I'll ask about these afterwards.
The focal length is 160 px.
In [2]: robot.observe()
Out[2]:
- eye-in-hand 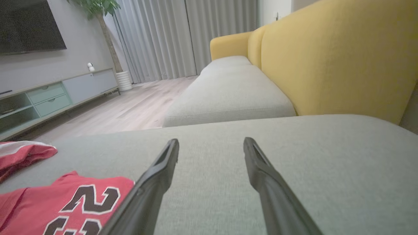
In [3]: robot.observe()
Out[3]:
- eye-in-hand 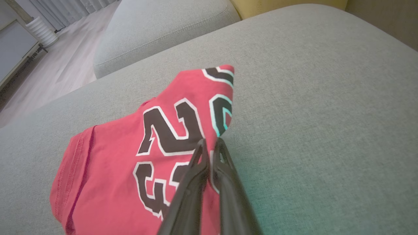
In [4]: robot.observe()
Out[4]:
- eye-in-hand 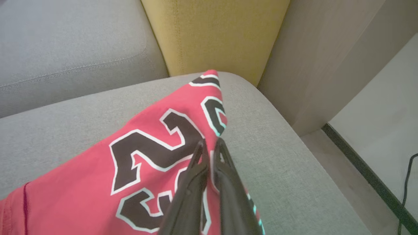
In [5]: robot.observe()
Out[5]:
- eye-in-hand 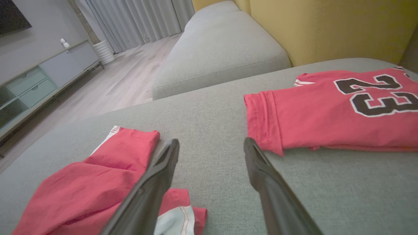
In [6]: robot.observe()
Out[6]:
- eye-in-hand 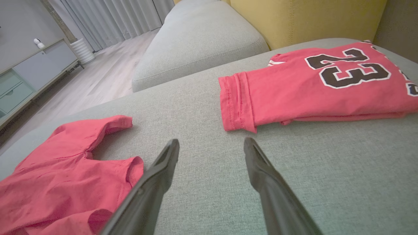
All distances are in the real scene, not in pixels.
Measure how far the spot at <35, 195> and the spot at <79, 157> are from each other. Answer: Roughly 0.07 meters.
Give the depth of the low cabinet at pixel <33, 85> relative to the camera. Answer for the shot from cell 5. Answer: 1.70 meters, roughly.
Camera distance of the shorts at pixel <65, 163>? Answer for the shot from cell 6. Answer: 0.23 meters, roughly.
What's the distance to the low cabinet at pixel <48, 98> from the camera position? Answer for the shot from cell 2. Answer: 1.82 meters.
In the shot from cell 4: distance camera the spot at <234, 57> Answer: The spot at <234, 57> sits about 0.41 meters away.
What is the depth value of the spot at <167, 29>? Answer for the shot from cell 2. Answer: Looks like 3.42 meters.
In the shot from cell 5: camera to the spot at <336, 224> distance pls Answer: Depth: 0.15 meters.
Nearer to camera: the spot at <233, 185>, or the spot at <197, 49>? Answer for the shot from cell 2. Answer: Going with the spot at <233, 185>.
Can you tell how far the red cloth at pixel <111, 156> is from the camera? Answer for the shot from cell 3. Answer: Approximately 0.18 meters.
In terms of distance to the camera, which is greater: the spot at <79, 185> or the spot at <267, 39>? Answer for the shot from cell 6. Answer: The spot at <267, 39> is further away.
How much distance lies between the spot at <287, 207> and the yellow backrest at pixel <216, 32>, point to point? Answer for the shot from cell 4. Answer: Approximately 0.35 meters.
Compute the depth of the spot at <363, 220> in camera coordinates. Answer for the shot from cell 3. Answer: The spot at <363, 220> sits about 0.13 meters away.
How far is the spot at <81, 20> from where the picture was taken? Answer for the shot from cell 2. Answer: About 2.64 meters from the camera.
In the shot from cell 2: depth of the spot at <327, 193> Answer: The spot at <327, 193> sits about 0.21 meters away.
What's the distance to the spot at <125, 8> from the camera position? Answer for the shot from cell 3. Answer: Its depth is about 0.75 meters.
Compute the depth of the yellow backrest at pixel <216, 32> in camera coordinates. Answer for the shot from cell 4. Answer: Somewhere near 0.35 meters.
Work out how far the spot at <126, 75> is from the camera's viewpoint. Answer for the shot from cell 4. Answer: Close to 0.41 meters.
